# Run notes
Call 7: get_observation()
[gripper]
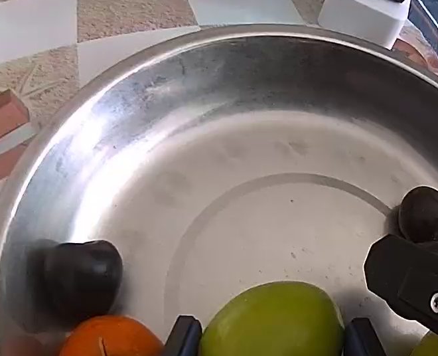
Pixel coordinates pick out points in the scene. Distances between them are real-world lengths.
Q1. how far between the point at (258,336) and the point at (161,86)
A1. approx 10.7 cm

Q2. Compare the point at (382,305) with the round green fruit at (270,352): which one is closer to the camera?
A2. The round green fruit at (270,352) is the nearer one.

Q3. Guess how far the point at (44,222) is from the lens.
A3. About 13.3 cm from the camera.

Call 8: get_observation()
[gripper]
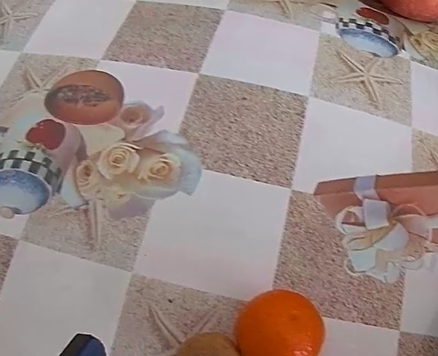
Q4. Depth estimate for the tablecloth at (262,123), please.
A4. About 22.6 cm from the camera.

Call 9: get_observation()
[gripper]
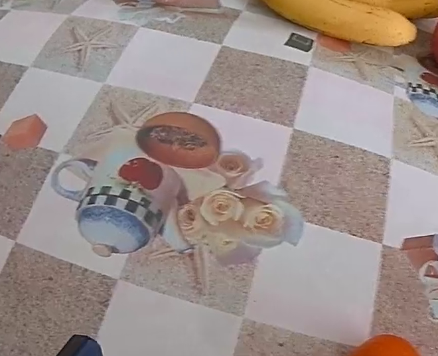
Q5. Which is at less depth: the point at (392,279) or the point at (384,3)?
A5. the point at (392,279)

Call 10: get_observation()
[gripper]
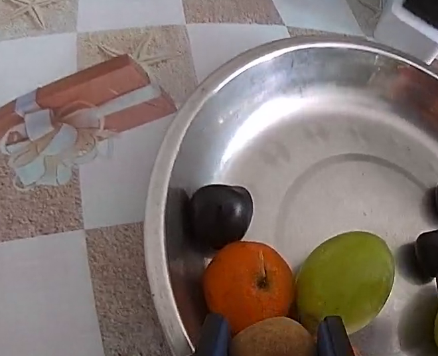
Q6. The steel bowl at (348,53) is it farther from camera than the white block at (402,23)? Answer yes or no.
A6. no

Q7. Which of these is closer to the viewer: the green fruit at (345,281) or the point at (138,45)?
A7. Pretty sure it's the green fruit at (345,281).

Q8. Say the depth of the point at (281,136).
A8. The point at (281,136) sits about 21.5 cm away.

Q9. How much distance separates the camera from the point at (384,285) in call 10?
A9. Looks like 15.2 cm.

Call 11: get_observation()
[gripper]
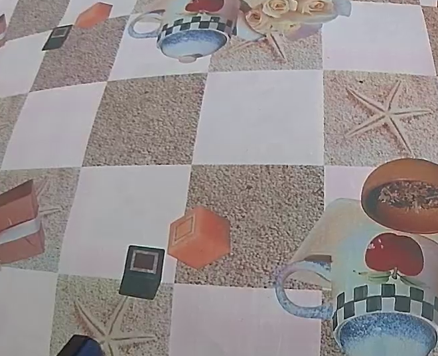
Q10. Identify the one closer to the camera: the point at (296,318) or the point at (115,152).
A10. The point at (296,318) is nearer the lens.

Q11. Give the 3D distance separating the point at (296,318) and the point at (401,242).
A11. About 5.8 cm apart.

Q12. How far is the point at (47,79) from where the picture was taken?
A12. Close to 26.7 cm.

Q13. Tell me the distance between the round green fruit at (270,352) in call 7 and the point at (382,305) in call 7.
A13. approx 7.5 cm

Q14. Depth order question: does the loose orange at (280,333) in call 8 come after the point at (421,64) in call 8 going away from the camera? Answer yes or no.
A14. no

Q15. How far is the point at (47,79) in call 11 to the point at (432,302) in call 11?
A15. Looks like 27.2 cm.

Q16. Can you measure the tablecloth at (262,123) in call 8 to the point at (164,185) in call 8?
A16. Estimated: 6.4 cm.

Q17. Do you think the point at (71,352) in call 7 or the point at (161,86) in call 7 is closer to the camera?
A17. The point at (71,352) in call 7 is in front.

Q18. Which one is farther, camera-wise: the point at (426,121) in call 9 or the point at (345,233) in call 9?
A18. The farther one is the point at (426,121) in call 9.

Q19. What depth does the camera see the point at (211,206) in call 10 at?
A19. The point at (211,206) in call 10 sits about 16.6 cm away.

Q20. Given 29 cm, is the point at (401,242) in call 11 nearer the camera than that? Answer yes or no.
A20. yes

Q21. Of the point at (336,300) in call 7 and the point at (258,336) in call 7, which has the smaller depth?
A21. Closer: the point at (258,336) in call 7

